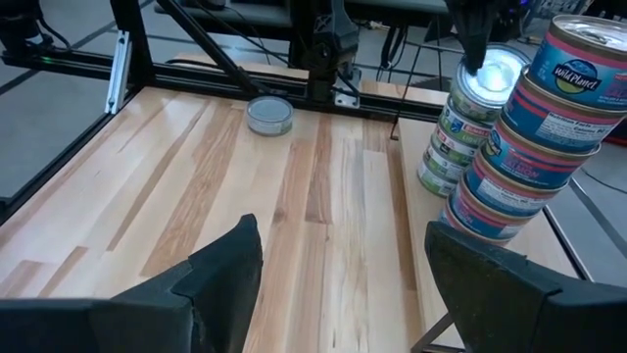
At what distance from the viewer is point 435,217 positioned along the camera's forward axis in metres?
0.42

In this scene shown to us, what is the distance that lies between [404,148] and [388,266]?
207mm

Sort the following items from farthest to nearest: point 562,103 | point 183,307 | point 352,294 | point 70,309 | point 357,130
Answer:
point 357,130, point 352,294, point 562,103, point 183,307, point 70,309

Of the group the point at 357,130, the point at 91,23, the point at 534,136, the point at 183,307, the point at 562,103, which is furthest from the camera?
the point at 91,23

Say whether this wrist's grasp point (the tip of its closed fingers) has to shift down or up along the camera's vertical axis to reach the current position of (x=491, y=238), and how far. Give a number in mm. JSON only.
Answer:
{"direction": "down", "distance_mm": 49}

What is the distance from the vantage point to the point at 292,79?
0.72 m

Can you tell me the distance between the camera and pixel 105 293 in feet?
1.12

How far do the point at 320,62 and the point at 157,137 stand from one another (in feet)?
1.05

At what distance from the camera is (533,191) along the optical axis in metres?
0.29

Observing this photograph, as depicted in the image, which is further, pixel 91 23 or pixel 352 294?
pixel 91 23

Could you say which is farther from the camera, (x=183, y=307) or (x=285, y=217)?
(x=285, y=217)

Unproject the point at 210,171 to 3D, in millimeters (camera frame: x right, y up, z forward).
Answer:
(-170, 10, 498)

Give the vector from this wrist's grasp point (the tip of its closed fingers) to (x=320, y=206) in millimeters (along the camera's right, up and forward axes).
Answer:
(-7, -25, 363)

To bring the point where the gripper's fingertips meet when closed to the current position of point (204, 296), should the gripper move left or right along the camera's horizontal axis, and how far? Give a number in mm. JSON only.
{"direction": "left", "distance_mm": 33}

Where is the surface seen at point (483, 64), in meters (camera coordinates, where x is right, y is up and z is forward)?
(0.189, 0.129, 0.360)

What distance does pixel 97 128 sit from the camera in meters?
0.54

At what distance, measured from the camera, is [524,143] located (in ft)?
0.89

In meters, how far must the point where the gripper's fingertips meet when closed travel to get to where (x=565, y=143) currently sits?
0.24

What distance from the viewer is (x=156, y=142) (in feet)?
1.74

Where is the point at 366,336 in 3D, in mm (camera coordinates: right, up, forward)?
(53, -173, 343)

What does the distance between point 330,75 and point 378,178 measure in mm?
235

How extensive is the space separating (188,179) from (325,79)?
324 millimetres

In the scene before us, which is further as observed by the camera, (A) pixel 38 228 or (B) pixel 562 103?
(A) pixel 38 228

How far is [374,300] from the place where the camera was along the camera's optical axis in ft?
1.23

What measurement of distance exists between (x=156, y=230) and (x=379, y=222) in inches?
11.96

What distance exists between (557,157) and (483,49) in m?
0.15

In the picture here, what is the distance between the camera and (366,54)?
2.29 metres
